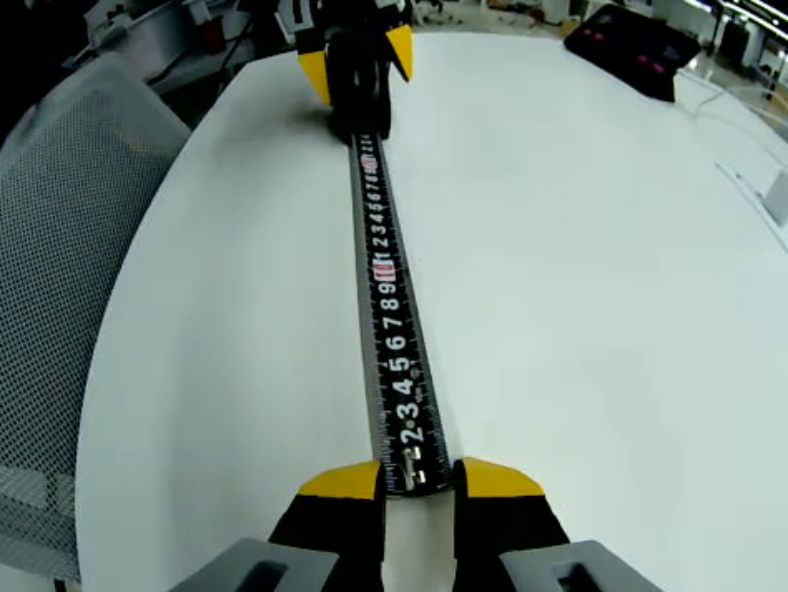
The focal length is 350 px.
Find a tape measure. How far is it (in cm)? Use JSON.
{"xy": [404, 413], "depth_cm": 13.0}
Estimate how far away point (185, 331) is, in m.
0.161
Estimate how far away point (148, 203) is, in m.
0.267
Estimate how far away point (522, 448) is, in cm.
13.1
